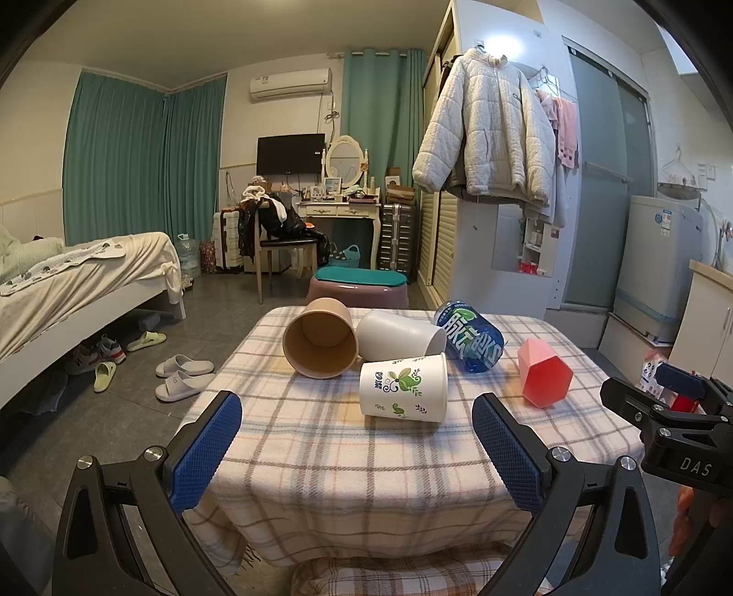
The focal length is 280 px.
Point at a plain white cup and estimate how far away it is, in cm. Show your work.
Position in the image: (388, 336)
Edge pixels: (358, 337), (442, 328)
Size in pixels = √((442 − 358)² + (337 − 328)²) = 84 px
Physical size ≈ 10.5 cm
Distance from the camera = focal length × physical size ÷ size in pixels = 280 × 10.5 ÷ 84 = 35.0 cm
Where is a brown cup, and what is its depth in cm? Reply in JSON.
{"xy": [319, 342], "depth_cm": 40.4}
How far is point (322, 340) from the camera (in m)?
0.403
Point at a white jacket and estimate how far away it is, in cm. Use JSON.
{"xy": [510, 137], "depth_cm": 88.9}
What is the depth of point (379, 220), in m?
2.340
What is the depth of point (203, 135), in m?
2.529
